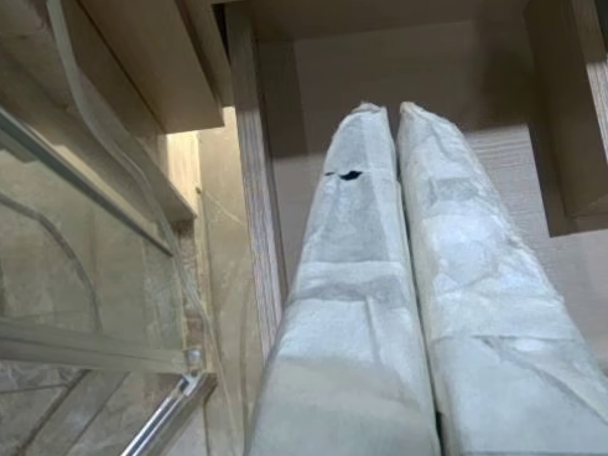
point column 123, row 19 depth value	0.538 meters
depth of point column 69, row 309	0.522 meters
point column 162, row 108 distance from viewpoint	0.697 meters
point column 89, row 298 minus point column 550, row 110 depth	-0.127 meters
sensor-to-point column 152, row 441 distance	0.880 meters
